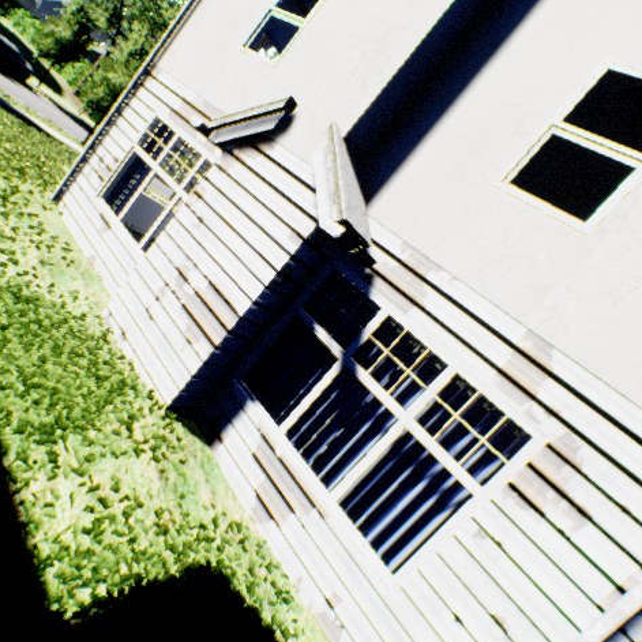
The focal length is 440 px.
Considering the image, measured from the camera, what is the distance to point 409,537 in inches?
184

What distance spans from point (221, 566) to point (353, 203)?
3821 mm

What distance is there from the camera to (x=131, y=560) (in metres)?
3.17

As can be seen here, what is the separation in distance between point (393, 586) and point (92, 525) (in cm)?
276

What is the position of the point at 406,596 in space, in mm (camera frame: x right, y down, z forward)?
(760, 2509, 4201)

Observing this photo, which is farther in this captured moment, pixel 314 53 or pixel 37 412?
pixel 314 53

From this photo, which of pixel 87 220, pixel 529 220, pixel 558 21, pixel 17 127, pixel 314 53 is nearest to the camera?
pixel 529 220

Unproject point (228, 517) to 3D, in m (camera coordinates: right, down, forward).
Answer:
(-1.02, 2.10, 4.72)

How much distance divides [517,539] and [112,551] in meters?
3.27

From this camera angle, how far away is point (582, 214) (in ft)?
60.8

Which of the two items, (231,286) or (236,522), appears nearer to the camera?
(236,522)

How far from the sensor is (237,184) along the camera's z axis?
216 inches

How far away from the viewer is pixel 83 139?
26012 millimetres

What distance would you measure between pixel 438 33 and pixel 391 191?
1.77m

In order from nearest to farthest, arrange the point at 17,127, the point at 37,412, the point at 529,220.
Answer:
the point at 37,412, the point at 529,220, the point at 17,127

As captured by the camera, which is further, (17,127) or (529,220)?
(17,127)

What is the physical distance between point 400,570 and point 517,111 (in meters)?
4.80

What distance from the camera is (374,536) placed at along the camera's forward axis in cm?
468

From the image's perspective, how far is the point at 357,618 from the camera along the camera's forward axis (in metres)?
4.33

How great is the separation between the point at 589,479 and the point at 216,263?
14.1ft

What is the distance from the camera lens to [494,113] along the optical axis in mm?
4868

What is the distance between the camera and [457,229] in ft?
15.6

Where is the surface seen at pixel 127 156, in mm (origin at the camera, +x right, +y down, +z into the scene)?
(-3651, -3108, 7759)
